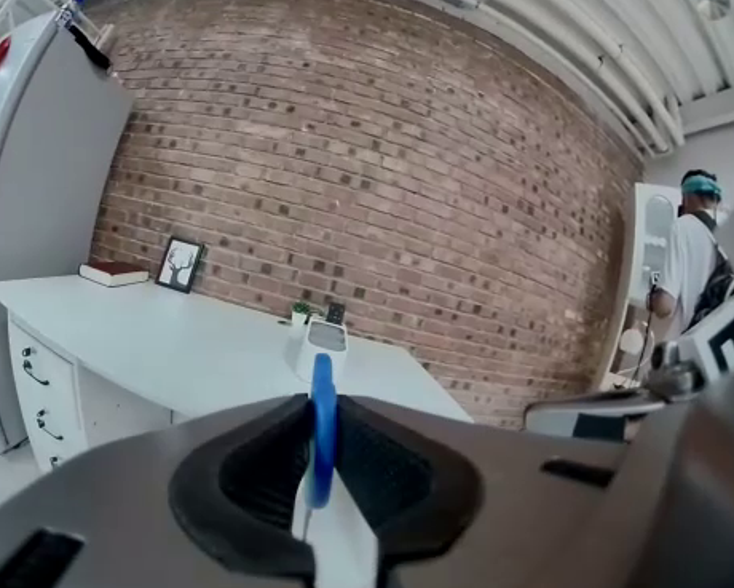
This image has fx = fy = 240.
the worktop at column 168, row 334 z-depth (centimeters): 43.9
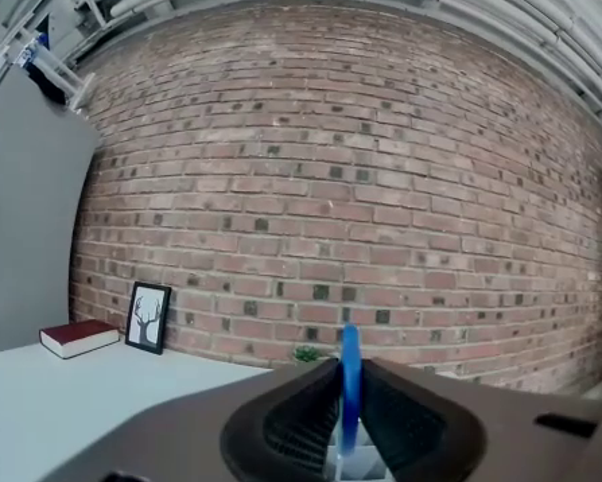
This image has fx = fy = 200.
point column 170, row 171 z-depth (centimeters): 67.4
